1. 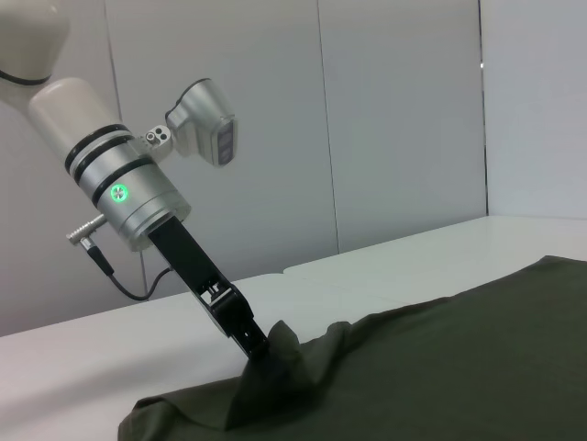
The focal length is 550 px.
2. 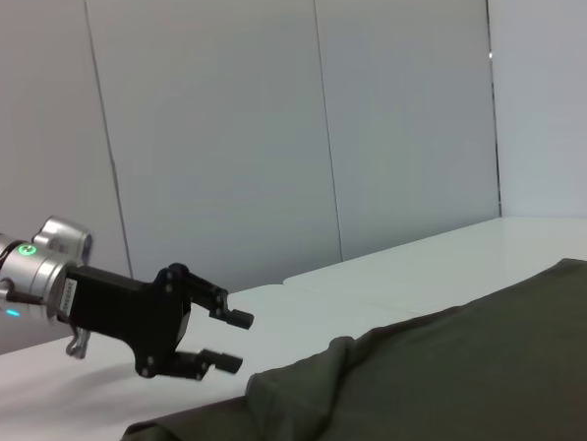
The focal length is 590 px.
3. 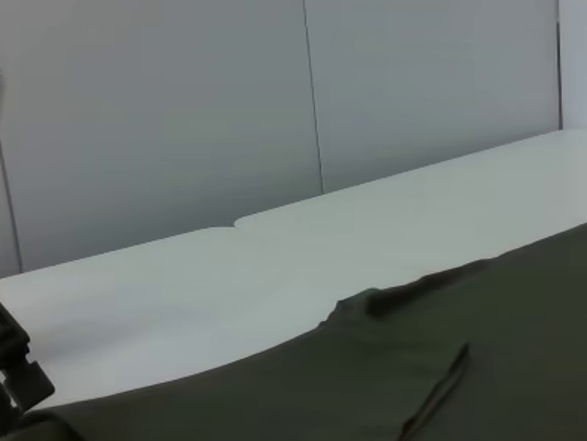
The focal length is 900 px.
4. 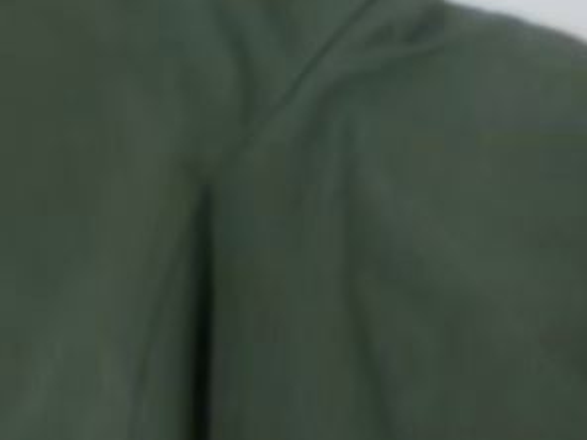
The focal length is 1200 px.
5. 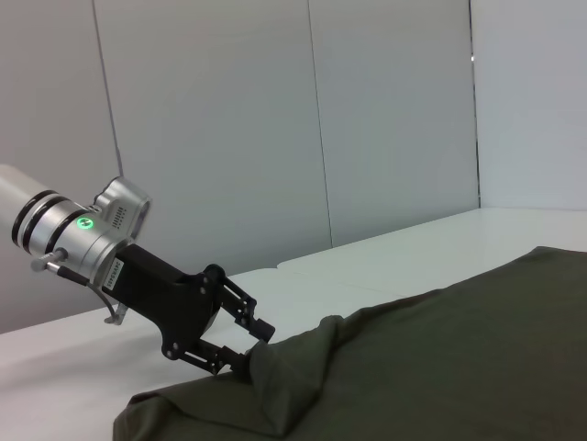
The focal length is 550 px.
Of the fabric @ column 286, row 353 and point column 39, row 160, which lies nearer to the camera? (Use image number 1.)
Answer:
The fabric @ column 286, row 353 is nearer the lens.
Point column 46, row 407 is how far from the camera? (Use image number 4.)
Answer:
Somewhere near 22.5 cm.
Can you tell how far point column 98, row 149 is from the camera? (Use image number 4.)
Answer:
About 24.2 cm.
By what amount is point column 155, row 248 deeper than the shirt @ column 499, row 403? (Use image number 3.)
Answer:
Point column 155, row 248 sits 45.8 cm further back.
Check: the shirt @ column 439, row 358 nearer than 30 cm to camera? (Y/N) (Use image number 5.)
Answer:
N
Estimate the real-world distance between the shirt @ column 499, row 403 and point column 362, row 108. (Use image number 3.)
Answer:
My estimate is 76.0 cm.
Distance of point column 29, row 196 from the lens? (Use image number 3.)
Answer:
The depth is 99.5 cm.
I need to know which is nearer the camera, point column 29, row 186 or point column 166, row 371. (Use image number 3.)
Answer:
Should be point column 166, row 371.
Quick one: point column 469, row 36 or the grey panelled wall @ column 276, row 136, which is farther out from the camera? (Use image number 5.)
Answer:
Point column 469, row 36 is the farther one.
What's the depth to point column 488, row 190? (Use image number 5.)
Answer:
Roughly 130.5 cm from the viewpoint.
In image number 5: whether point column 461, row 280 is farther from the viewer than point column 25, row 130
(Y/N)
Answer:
N
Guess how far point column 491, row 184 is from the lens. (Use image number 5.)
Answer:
The camera is 129.5 cm from point column 491, row 184.
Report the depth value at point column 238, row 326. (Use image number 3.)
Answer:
Depth: 67.4 cm.
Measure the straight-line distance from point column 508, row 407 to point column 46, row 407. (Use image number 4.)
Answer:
Approximately 8.4 cm.
